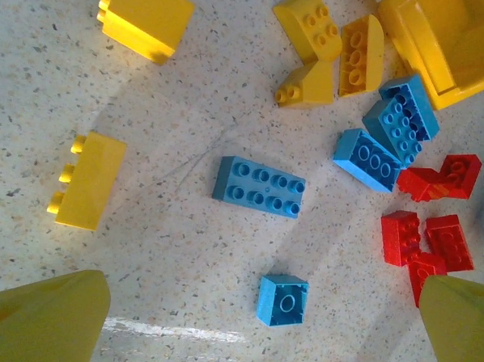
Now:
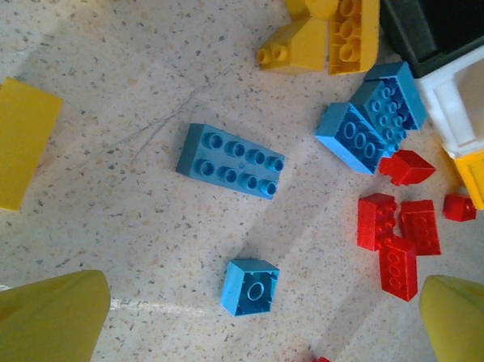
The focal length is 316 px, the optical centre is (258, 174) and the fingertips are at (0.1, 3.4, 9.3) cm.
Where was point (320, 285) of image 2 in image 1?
[351, 301]
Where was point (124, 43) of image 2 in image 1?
[167, 97]
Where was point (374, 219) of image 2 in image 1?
[398, 235]
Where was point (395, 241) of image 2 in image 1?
[422, 256]
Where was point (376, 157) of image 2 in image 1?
[393, 176]
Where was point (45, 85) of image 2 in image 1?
[111, 134]
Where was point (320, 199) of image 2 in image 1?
[343, 218]
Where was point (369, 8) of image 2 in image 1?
[374, 41]
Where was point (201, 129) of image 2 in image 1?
[232, 161]
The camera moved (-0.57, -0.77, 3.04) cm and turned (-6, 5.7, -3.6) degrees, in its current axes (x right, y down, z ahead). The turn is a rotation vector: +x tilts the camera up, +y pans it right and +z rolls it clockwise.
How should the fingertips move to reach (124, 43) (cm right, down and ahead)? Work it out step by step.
Same point in image 1: (167, 97)
Lens distortion: small, but the point shifts too little to triangulate reliably
Depth ~ 16.2 cm
Right of the camera ~ -7.0 cm
Down from the camera ~ -6.8 cm
From the fingertips = (right, down, depth) - fingertips = (-7.0, -6.8, 16.2) - (0.1, 3.4, 9.3) = (-7.1, -10.2, 6.9) cm
Between the fingers? no
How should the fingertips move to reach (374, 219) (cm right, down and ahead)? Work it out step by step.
Same point in image 1: (398, 235)
Lens distortion: small
Corrected for the turn = (398, 235) rotated by (6, -5.7, 3.6) degrees = (357, 207)
Parallax in x = 357 - 374 = -17 px
Pixels from centre = 357 - 258 = 99 px
Depth = (focal length * move right - pixels from centre * move ahead) / parallax = (316 * (-0.57) - 99 * 3.04) / (-17) = (-180.12 - 300.96) / (-17) = -481.08 / (-17) = 28.3 cm
Right of the camera = (x - centre x) * depth / focal length = (374 - 258) * 28.3 / 316 = 10.4 cm
Down from the camera = (y - centre y) * depth / focal length = (219 - 174) * 28.3 / 316 = 4.0 cm
From the fingertips = (right, down, depth) - fingertips = (10.4, 4.0, 28.3) - (0.1, 3.4, 9.3) = (10.3, 0.6, 19.0) cm
Between the fingers? no
